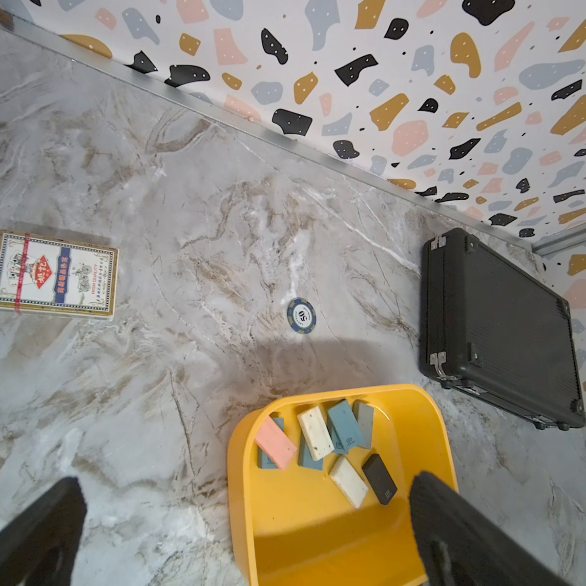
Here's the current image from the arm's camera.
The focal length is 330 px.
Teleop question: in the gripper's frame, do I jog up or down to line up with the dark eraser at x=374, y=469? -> down
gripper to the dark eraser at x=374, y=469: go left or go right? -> right
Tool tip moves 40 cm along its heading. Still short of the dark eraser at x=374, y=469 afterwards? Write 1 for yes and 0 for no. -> 0
